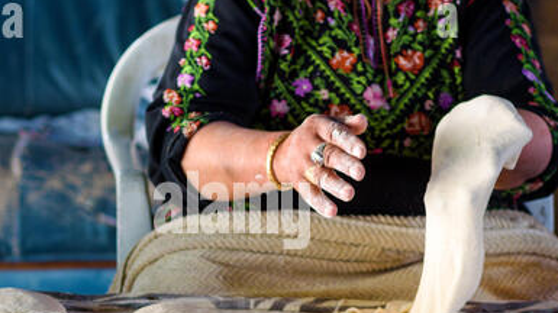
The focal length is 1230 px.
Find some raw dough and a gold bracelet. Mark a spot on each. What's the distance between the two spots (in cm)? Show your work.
Raw dough: at (452, 223), depth ≈ 153.4 cm
Gold bracelet: at (271, 163), depth ≈ 174.0 cm
Difference across the image ≈ 23.5 cm
Depth difference = 174.0 - 153.4 = 20.6 cm
Straight-line distance = sqrt(difference across the image^2 + depth difference^2) = sqrt(23.5^2 + 20.6^2) = 31.3 cm
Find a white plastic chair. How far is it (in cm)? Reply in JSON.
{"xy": [122, 129], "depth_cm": 235.0}
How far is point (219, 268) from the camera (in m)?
1.86
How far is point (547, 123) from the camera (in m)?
1.97
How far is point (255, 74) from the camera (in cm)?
204.7
